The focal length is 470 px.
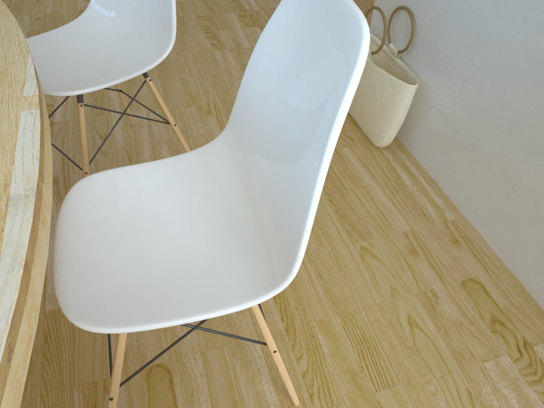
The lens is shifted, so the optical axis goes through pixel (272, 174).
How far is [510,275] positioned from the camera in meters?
1.41

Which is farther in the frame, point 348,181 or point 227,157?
point 348,181

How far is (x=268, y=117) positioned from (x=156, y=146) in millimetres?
1025

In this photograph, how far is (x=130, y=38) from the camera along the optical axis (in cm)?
147

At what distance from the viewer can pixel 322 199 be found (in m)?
1.63

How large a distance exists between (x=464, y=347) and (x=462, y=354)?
21 millimetres

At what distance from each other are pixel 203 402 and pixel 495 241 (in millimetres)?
986

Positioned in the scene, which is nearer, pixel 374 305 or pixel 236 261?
pixel 236 261

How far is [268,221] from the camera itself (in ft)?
2.86

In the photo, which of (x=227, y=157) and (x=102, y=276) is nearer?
(x=102, y=276)

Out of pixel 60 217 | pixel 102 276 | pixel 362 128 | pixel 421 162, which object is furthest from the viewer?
pixel 362 128

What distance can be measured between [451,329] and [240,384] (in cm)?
58

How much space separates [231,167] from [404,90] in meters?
0.86

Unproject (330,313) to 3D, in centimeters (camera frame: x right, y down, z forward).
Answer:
(16, 38, 130)

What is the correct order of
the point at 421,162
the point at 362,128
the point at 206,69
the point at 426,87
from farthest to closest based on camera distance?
the point at 206,69 > the point at 362,128 > the point at 421,162 > the point at 426,87

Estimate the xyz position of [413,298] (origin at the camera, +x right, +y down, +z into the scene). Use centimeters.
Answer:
(40, 35, 134)

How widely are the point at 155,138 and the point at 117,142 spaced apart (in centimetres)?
15

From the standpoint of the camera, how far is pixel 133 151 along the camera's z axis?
1796 mm

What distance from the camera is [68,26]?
4.97ft

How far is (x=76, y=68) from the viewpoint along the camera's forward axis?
4.47 ft

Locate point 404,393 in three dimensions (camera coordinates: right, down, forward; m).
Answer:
(0.32, 0.53, 1.14)

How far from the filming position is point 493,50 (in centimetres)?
133

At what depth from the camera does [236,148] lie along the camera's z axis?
101 cm
